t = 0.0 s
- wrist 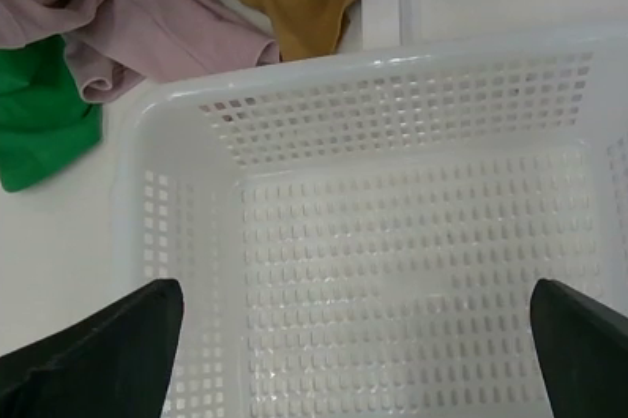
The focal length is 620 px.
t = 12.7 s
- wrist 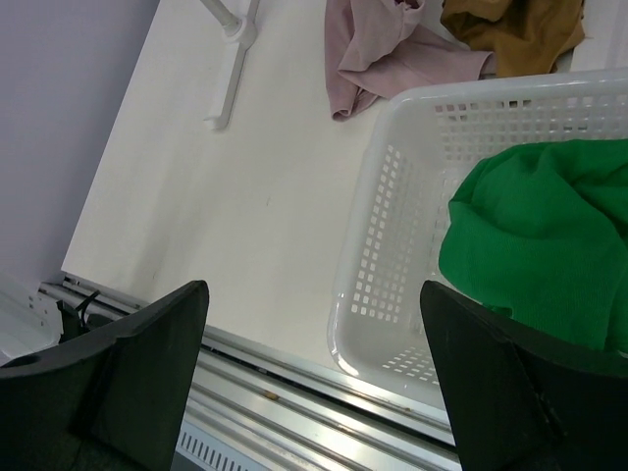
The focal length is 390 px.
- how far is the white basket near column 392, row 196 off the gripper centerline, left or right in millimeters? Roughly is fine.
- 75 mm right
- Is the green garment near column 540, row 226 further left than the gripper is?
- nope
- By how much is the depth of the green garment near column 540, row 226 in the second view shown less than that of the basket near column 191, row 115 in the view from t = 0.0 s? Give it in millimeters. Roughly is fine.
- 131 mm
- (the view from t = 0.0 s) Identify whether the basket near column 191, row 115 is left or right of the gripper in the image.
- left
